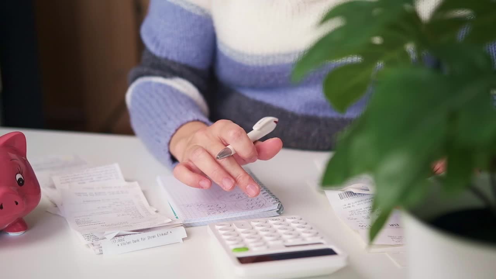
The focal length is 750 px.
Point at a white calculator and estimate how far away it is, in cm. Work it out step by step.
Location: (276, 248)
Opposite edges: (208, 230), (345, 257)
Apparent size = √((345 − 208)² + (257 − 230)²) = 140 px
Actual size ≈ 12.8 cm
Distance = focal length × actual size ÷ apparent size = 750 × 12.8 ÷ 140 = 68.6 cm
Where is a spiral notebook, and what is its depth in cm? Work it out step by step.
Location: (217, 202)
Opposite edges: (167, 198), (283, 208)
Apparent size = √((283 − 167)² + (208 − 198)²) = 116 px
Actual size ≈ 12.5 cm
Distance = focal length × actual size ÷ apparent size = 750 × 12.5 ÷ 116 = 80.8 cm
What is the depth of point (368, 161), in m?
0.489
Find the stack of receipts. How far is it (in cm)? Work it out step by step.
Location: (104, 207)
Opposite edges: (31, 164), (181, 241)
Apparent size = √((181 − 31)² + (241 − 164)²) = 169 px
Actual size ≈ 17.9 cm
Distance = focal length × actual size ÷ apparent size = 750 × 17.9 ÷ 169 = 79.4 cm
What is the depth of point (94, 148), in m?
1.004
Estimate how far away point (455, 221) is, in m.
0.564
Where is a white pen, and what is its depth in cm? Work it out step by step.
Location: (253, 134)
Opposite edges: (217, 159), (276, 118)
Apparent size = √((276 − 217)² + (159 − 118)²) = 72 px
Actual size ≈ 8.1 cm
Distance = focal length × actual size ÷ apparent size = 750 × 8.1 ÷ 72 = 84.4 cm
